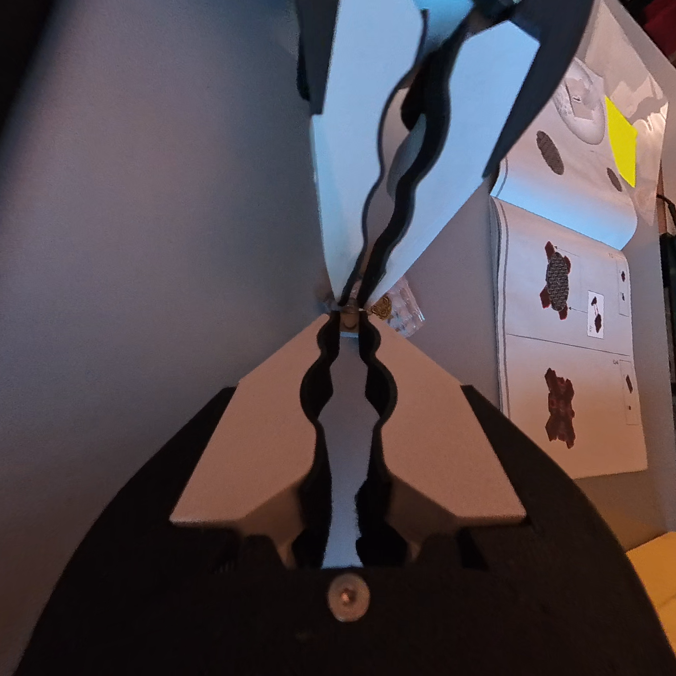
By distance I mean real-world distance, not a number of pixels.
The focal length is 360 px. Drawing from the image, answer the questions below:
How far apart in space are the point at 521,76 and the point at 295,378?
12.0 centimetres

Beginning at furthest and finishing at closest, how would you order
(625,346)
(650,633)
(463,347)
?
(625,346)
(463,347)
(650,633)

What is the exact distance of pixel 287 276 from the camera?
6.87 inches

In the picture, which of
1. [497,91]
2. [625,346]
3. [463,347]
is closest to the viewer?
[497,91]

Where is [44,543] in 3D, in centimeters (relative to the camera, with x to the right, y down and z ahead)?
(-9.5, 6.7, 12.0)

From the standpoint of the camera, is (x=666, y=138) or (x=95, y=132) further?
(x=666, y=138)

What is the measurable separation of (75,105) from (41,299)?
78mm

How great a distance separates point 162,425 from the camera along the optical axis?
14.1 centimetres

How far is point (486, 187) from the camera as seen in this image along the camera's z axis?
25.3cm

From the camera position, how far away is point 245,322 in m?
0.162

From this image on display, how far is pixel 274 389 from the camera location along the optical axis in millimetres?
95

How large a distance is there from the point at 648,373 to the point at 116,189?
0.421m

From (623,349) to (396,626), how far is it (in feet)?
1.155

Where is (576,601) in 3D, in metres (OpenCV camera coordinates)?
(0.035, 0.039, 0.050)

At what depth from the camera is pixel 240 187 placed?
0.563 feet

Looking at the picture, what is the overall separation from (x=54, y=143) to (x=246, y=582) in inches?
6.62

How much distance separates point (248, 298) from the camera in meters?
0.165

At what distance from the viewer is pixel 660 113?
1.398ft

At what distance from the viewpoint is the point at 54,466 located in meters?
0.125

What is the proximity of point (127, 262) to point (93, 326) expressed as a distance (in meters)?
0.028

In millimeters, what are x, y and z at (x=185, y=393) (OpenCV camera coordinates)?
(-61, 22, 146)

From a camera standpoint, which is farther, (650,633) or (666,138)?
(666,138)
